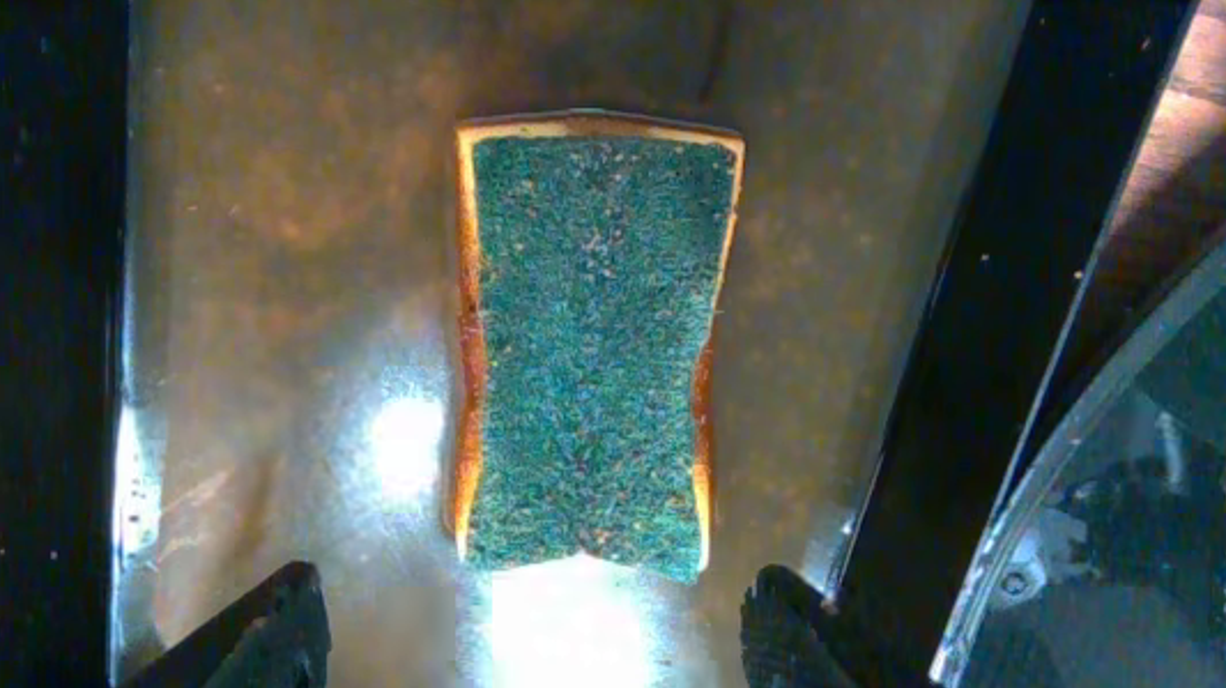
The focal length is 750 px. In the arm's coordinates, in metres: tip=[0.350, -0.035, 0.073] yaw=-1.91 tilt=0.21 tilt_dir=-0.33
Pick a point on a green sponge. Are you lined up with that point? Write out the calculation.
Green sponge: at (599, 350)
Spot straight below the gripper: (531, 441)
Error right in the picture ≈ 0.014 m
Error up in the picture ≈ 0.019 m
Picture right, in the arm's axes = (cos(yaw), sin(yaw)) = (cos(-1.91), sin(-1.91)) = (-0.333, -0.943)
Picture up, in the arm's axes = (-sin(yaw), cos(yaw)) = (0.943, -0.333)
Move = error right × picture right + error up × picture up = 0.014 × (-0.333, -0.943) + 0.019 × (0.943, -0.333) = (0.013, -0.020) m
Target = tip + move = (0.350, -0.035) + (0.013, -0.020) = (0.363, -0.055) m
Distance to move = √(0.013² + (-0.020)²) = 0.024 m
Lined up (within 0.02 m)? 0.024 ≥ 0.02, so no
